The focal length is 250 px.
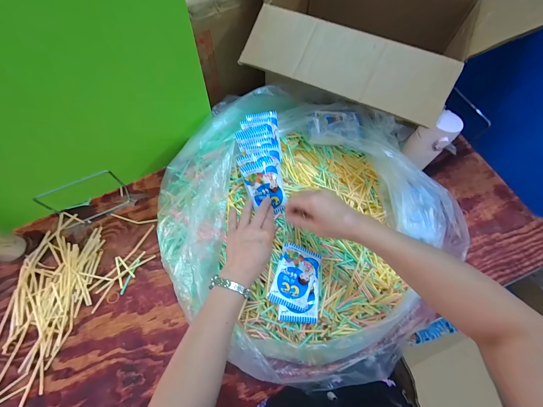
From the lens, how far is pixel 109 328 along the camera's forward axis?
0.46 m

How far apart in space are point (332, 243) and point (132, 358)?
16.82 inches

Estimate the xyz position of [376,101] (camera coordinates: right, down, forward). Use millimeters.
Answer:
(185, -180, 437)

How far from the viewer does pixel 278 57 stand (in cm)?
47.1

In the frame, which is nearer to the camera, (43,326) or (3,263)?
(43,326)

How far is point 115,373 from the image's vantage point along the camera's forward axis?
436 millimetres

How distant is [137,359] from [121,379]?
0.04 m

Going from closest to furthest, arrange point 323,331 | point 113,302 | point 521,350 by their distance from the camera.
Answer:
point 521,350 → point 323,331 → point 113,302

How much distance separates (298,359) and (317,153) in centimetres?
41.4

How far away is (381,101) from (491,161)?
0.59 m

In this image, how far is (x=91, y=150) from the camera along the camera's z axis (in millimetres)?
741

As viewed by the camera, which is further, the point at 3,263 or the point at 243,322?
the point at 3,263

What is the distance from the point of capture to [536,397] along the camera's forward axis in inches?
8.85

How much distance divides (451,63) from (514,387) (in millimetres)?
466

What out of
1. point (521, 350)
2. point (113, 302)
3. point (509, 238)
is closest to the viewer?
point (521, 350)

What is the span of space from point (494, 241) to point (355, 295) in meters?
0.38

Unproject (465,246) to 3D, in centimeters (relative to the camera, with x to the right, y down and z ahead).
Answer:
(34.1, 7.7, 43.4)

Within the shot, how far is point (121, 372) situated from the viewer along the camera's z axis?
437 millimetres

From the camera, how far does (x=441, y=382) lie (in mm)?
646

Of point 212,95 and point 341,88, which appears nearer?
point 341,88

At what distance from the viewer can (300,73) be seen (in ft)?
1.52

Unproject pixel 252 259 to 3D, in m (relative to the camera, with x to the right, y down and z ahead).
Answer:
(-0.030, 0.088, 0.387)

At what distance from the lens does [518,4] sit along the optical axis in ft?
1.36
